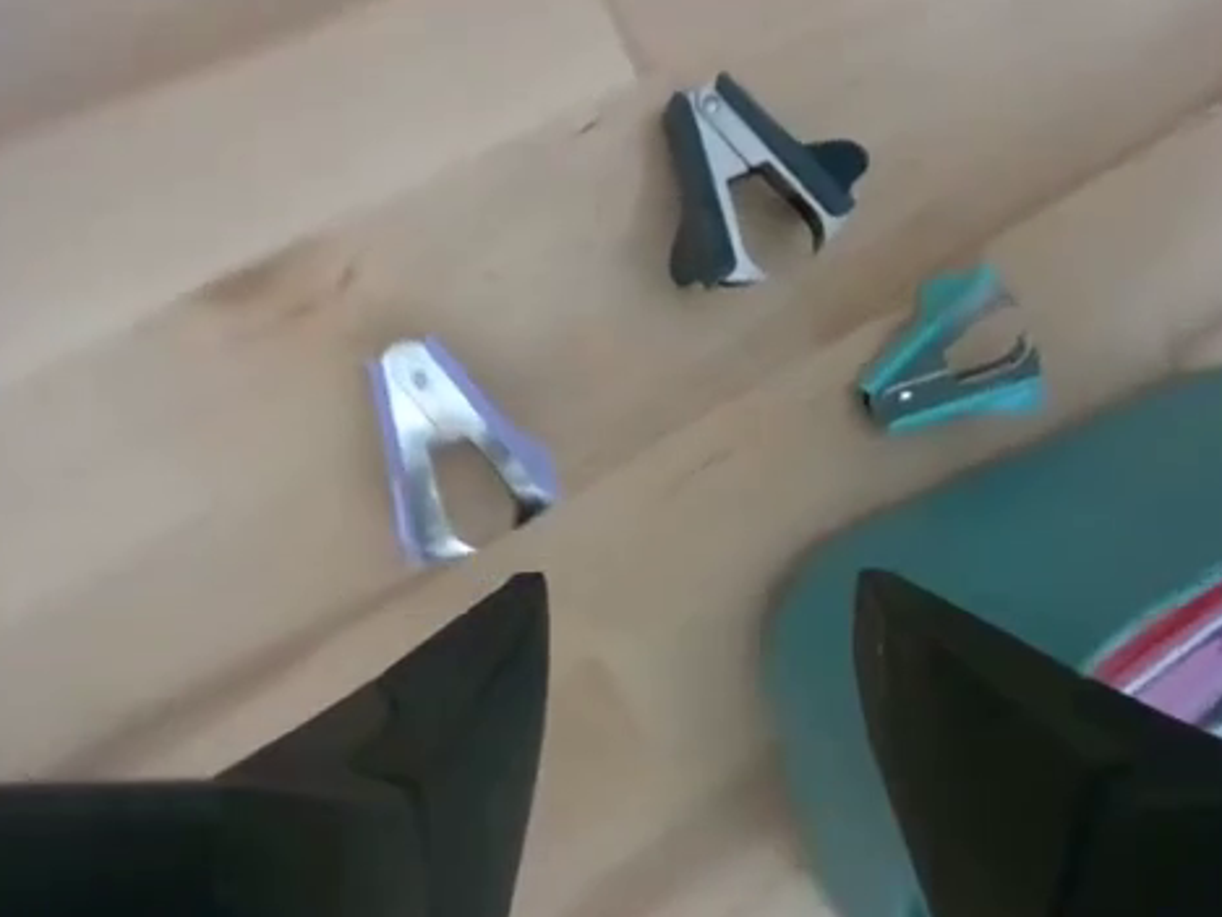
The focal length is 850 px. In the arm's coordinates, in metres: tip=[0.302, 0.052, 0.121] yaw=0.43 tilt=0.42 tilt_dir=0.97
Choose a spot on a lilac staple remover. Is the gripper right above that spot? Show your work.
Lilac staple remover: pixel (426, 406)
Spot straight below the gripper: (508, 475)
Error right in the picture ≈ -0.018 m
Error up in the picture ≈ 0.017 m
Picture right, in the arm's axes = (cos(yaw), sin(yaw)) = (cos(0.43), sin(0.43)) = (0.909, 0.417)
Picture up, in the arm's axes = (-sin(yaw), cos(yaw)) = (-0.417, 0.909)
Move = error right × picture right + error up × picture up = -0.018 × (0.909, 0.417) + 0.017 × (-0.417, 0.909) = (-0.023, 0.008) m
Goal = tip + move = (0.302, 0.052) + (-0.023, 0.008) = (0.279, 0.060) m
Length of the move = √((-0.023)² + 0.008²) = 0.024 m
Lined up (within 0.02 m)? 0.024 ≥ 0.02, so no
